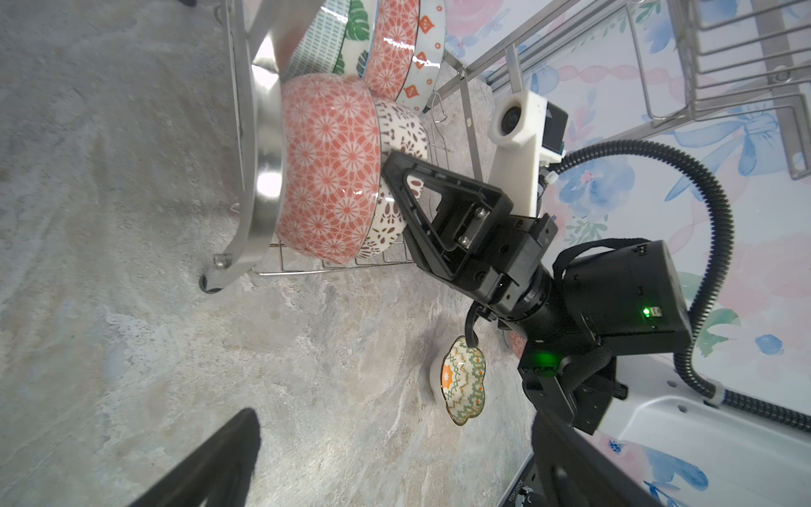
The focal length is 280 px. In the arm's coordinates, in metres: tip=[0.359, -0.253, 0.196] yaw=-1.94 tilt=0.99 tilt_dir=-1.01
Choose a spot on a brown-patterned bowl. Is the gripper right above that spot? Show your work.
Brown-patterned bowl: at (406, 131)
Going straight down, the gripper lands at: (239, 378)
Error right in the image ~ 0.039 m
Error up in the image ~ 0.146 m
Image right, in the arm's axes = (cos(yaw), sin(yaw)) = (cos(-1.94), sin(-1.94)) = (-0.361, -0.933)
Image up, in the arm's axes = (-sin(yaw), cos(yaw)) = (0.933, -0.361)
Move = error right * image right + error up * image up = 0.039 * (-0.361, -0.933) + 0.146 * (0.933, -0.361) = (0.122, -0.089) m
Goal = tip + move = (0.359, -0.253) + (0.122, -0.089) = (0.481, -0.342) m
Distance to move = sqrt(0.122**2 + (-0.089)**2) = 0.151 m
Lined up (within 0.02 m)? 0.151 >= 0.02, so no
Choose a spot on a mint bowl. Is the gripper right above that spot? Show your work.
Mint bowl: at (325, 35)
Going straight down, the gripper lands at: (239, 378)
Error right in the image ~ -0.010 m (as if seen from straight overhead; perspective puts the point's pixel right of the landing spot)
Error up in the image ~ 0.200 m
Image right, in the arm's axes = (cos(yaw), sin(yaw)) = (cos(-1.94), sin(-1.94)) = (-0.361, -0.933)
Image up, in the arm's axes = (-sin(yaw), cos(yaw)) = (0.933, -0.361)
Move = error right * image right + error up * image up = -0.010 * (-0.361, -0.933) + 0.200 * (0.933, -0.361) = (0.190, -0.063) m
Goal = tip + move = (0.359, -0.253) + (0.190, -0.063) = (0.549, -0.316) m
Distance to move = sqrt(0.190**2 + (-0.063)**2) = 0.200 m
Lined up (within 0.02 m)? 0.200 >= 0.02, so no
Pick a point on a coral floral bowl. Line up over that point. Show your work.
Coral floral bowl: at (329, 176)
Going straight down, the gripper lands at: (239, 378)
Error right in the image ~ -0.007 m (as if seen from straight overhead; perspective puts the point's pixel right of the landing spot)
Error up in the image ~ 0.101 m
Image right, in the arm's axes = (cos(yaw), sin(yaw)) = (cos(-1.94), sin(-1.94)) = (-0.361, -0.933)
Image up, in the arm's axes = (-sin(yaw), cos(yaw)) = (0.933, -0.361)
Move = error right * image right + error up * image up = -0.007 * (-0.361, -0.933) + 0.101 * (0.933, -0.361) = (0.097, -0.030) m
Goal = tip + move = (0.359, -0.253) + (0.097, -0.030) = (0.456, -0.283) m
Distance to move = sqrt(0.097**2 + (-0.030)**2) = 0.102 m
Lined up already (within 0.02 m)? 0.102 >= 0.02, so no
